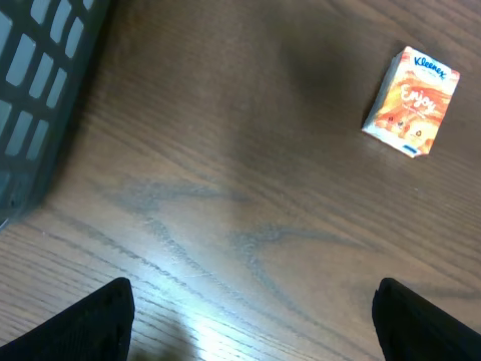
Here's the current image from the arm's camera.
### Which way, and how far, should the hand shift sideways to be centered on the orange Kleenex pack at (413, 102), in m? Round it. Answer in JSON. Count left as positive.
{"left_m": -0.12}

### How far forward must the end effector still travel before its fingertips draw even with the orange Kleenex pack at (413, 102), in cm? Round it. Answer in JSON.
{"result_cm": 18}

